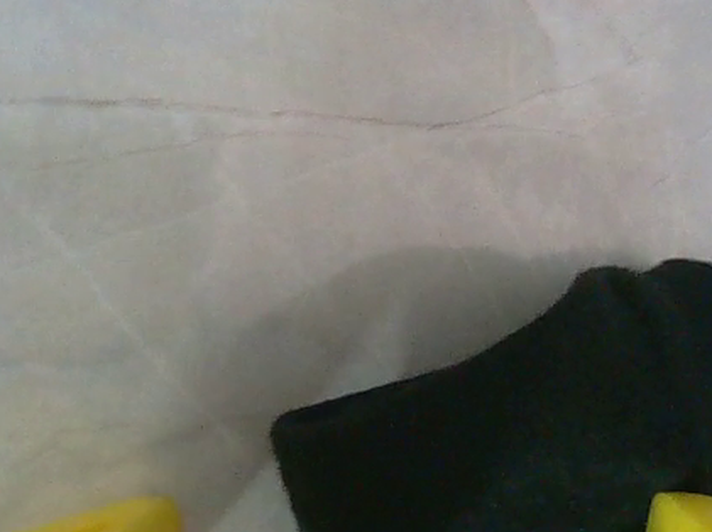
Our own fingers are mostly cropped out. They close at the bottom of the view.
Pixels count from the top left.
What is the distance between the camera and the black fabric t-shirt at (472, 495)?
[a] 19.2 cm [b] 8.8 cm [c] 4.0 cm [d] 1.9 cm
b
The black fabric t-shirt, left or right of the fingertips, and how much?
0.8 cm to the right.
